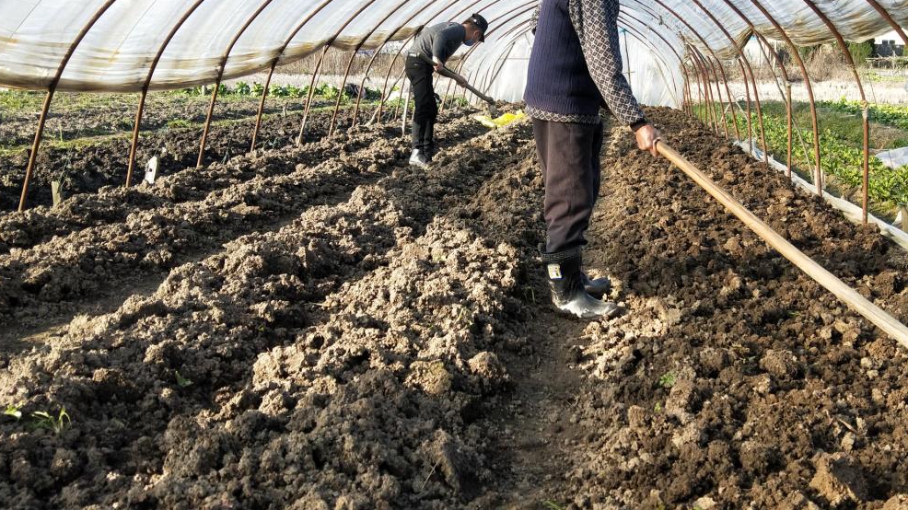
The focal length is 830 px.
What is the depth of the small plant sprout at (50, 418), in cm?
296.1
